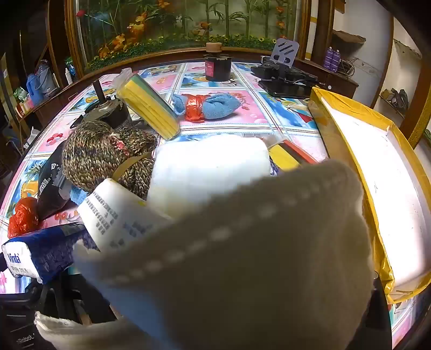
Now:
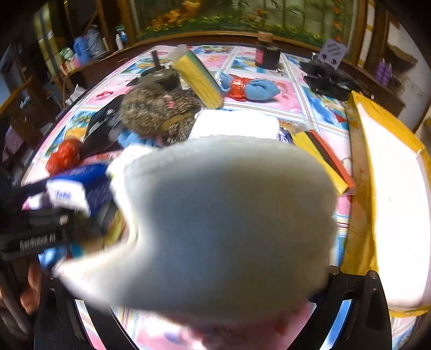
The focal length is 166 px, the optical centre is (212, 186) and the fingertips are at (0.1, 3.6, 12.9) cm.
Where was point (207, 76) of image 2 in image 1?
[157, 101]
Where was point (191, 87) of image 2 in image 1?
[141, 117]
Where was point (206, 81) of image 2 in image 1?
[158, 107]
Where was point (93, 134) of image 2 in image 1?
[43, 193]
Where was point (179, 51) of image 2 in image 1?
[123, 77]
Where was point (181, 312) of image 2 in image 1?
out of view
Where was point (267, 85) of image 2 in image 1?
[227, 100]
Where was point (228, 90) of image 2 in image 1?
[183, 113]
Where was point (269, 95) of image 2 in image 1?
[229, 110]
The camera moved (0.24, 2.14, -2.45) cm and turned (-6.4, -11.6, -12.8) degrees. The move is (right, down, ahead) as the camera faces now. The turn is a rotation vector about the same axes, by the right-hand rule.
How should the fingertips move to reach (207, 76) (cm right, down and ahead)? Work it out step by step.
Same point in image 1: (157, 101)
Lens distortion: too large to triangulate
Estimated depth ~ 17.7 cm
Right of the camera ~ -0.7 cm
Down from the camera ~ -13.9 cm
From the fingertips = (right, down, depth) - fingertips = (-0.7, -13.9, 17.7) - (0.1, 3.6, 12.9) = (-0.8, -17.5, 4.8) cm
Would the fingertips close on that exact spot? no
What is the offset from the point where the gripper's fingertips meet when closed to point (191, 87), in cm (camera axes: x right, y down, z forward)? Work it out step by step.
Same point in image 1: (141, 117)
Lens distortion: too large to triangulate
Estimated depth ~ 17.8 cm
Right of the camera ~ -2.6 cm
Down from the camera ~ -12.2 cm
From the fingertips = (right, down, depth) - fingertips = (-2.6, -12.2, 17.8) - (0.1, 3.6, 12.9) = (-2.7, -15.8, 4.9) cm
Would the fingertips close on that exact spot? no
